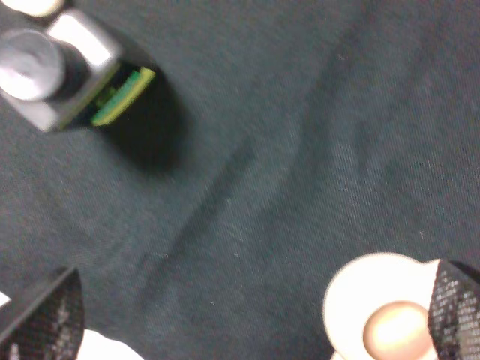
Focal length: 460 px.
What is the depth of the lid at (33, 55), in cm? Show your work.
Real size ≈ 3.0 cm
Endpoints: (33, 30), (33, 100)
Apparent size = 100 − 30 = 70 px
Distance from the camera = focal length × real size ÷ apparent size = 460 × 3.0 ÷ 70 = 19.7 cm
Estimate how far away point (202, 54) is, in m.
0.332
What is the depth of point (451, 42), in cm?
32.7
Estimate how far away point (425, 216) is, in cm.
34.6
